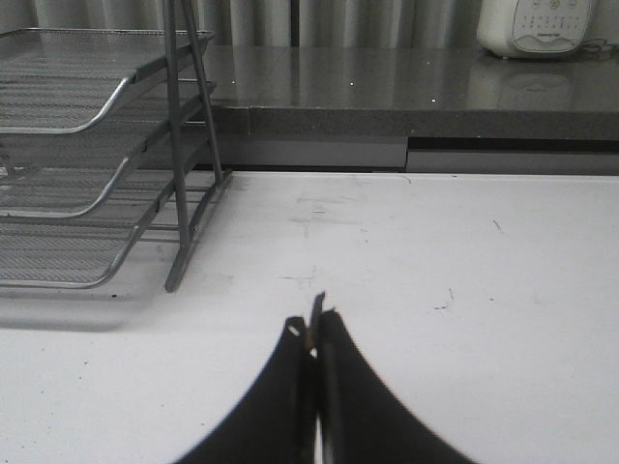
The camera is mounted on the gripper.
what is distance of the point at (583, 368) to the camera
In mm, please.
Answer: I'd say 356 mm.
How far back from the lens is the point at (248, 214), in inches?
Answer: Somewhere near 22.9 in.
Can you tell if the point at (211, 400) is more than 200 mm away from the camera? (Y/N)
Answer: Y
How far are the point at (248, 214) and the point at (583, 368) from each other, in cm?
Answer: I get 37.6 cm.
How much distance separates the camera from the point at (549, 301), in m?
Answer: Approximately 0.429 m.
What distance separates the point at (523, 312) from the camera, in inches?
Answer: It's 16.3 in away.
